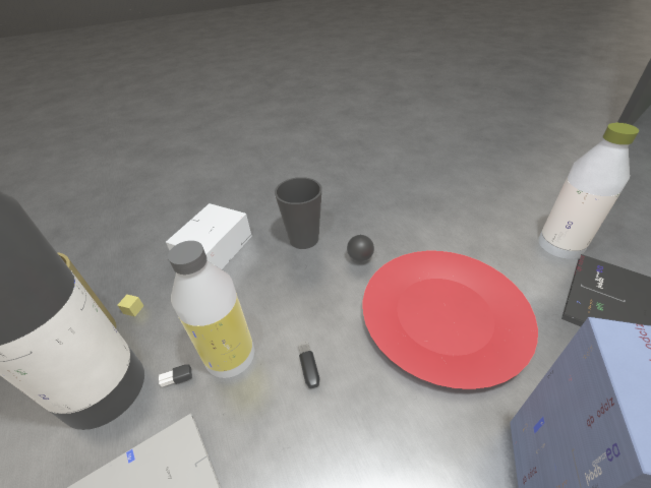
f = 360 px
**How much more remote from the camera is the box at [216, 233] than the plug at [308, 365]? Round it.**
Roughly 12 centimetres.

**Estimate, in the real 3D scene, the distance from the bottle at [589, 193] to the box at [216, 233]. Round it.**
roughly 49 centimetres

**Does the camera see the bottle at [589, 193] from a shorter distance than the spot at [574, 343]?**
Nope.

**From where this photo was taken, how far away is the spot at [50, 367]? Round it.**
Somewhere near 30 centimetres.

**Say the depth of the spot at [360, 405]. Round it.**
About 38 centimetres from the camera.

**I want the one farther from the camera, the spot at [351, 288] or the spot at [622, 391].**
The spot at [351, 288], I'd say.

